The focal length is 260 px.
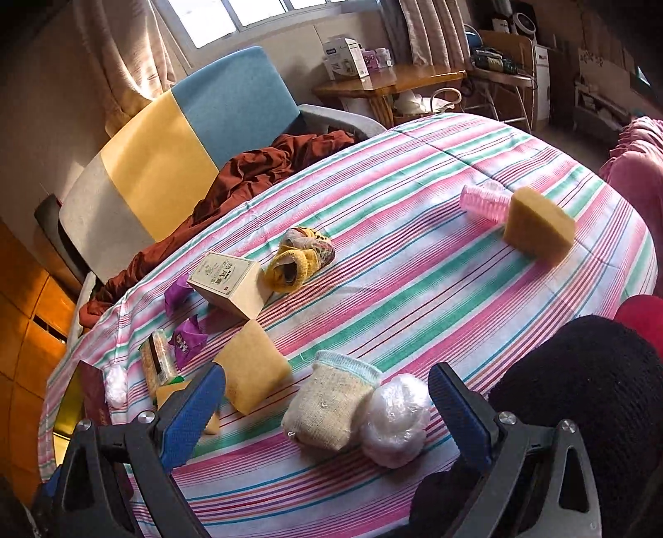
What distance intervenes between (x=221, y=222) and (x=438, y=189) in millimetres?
371

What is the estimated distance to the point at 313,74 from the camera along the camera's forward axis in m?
0.916

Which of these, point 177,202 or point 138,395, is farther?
point 177,202

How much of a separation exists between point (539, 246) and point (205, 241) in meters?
0.487

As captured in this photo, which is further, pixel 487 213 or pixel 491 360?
pixel 487 213

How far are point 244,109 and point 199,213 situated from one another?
476mm

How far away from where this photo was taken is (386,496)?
0.136 metres

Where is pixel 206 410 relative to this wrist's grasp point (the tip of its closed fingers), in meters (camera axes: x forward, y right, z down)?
(-0.040, -0.051, 0.014)

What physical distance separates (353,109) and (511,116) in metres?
1.191

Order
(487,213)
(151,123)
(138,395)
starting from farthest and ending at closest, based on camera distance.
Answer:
(151,123) → (138,395) → (487,213)

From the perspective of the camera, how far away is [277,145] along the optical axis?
0.603 meters

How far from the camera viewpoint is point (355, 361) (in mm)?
177

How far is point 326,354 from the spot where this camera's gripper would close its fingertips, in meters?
0.064

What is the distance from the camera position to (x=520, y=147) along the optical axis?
305 millimetres

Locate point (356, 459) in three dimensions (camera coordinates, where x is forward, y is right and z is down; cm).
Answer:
(16.1, 2.3, 13.0)

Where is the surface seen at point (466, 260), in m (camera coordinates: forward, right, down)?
(0.229, 0.143, -0.029)

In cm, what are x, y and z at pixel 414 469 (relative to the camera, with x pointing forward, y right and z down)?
(14.2, 6.4, 13.1)

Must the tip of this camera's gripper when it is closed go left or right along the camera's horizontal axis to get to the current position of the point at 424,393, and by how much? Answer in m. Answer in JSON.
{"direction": "right", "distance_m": 0.063}

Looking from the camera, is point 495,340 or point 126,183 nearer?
point 495,340

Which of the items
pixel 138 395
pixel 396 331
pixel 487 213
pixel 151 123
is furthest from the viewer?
pixel 151 123

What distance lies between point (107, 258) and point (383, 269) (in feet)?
3.749

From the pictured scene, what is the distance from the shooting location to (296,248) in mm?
251

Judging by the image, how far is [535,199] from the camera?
0.177 m

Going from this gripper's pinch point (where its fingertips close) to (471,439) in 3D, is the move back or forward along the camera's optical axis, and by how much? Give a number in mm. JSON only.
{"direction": "back", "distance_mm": 64}

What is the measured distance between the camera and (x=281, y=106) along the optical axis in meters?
0.745

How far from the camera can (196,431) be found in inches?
3.08

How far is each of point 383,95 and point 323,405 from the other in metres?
0.879
